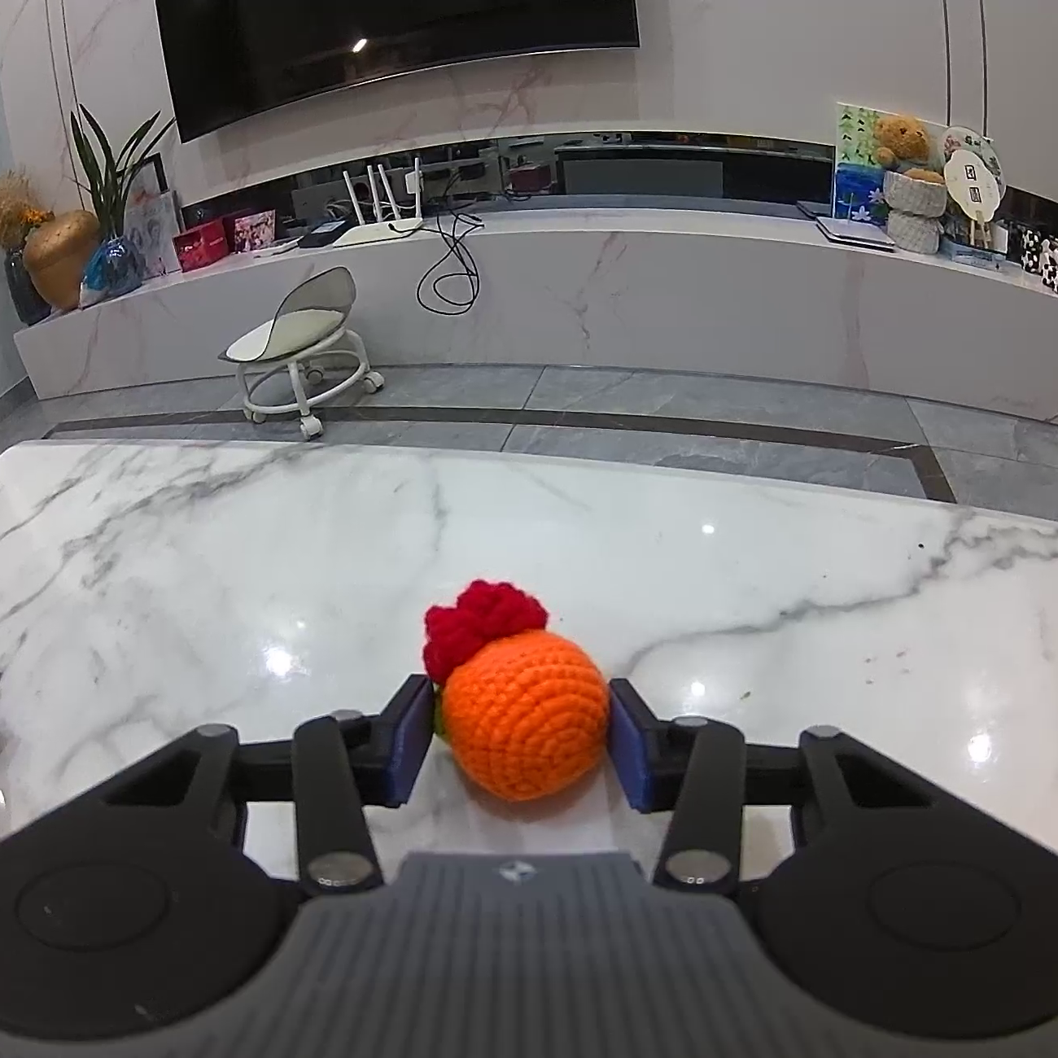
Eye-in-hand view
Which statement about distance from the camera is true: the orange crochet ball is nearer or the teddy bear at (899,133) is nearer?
The orange crochet ball is nearer
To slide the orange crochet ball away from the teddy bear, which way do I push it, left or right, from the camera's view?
Left
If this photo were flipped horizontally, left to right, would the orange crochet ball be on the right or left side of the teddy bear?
Right
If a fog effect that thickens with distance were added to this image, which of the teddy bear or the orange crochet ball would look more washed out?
The teddy bear
